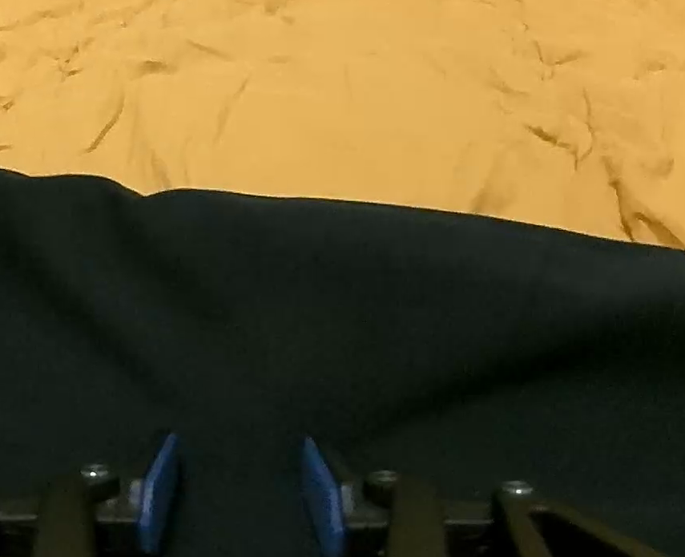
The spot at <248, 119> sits 23.7 cm from the camera.
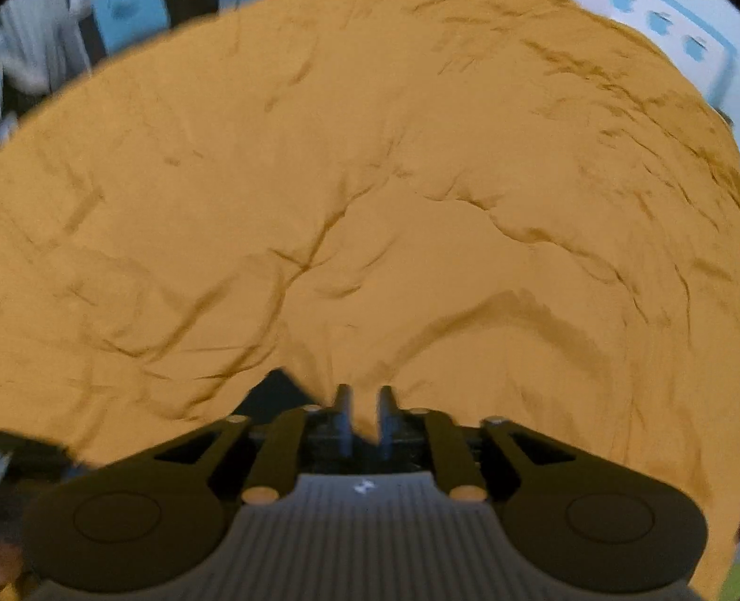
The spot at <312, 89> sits 45.2 cm from the camera.
